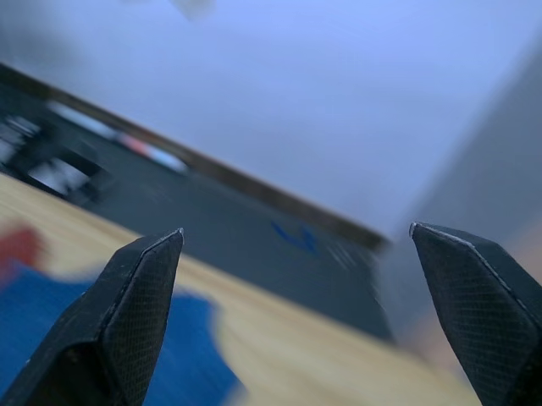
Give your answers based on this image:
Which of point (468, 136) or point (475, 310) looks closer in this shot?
point (475, 310)

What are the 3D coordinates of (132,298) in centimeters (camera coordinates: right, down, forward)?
(-2.8, 1.9, 6.7)

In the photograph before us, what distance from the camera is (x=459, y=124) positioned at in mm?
876

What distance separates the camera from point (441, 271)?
0.088 m

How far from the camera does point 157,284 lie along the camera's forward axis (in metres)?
0.081

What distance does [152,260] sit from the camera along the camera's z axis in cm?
7.8

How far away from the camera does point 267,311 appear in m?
0.253

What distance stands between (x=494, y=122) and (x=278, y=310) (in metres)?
0.836

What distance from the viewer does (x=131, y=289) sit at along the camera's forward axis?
67mm

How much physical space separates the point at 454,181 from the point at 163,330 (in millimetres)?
930

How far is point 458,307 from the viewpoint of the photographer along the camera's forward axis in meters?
0.079

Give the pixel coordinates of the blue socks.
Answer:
(169,339)

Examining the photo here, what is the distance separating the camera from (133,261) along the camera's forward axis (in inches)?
2.85

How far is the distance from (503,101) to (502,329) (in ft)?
3.165

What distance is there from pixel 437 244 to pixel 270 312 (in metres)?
0.185

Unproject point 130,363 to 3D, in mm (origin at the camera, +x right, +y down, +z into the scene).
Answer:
(-28, 32, 66)
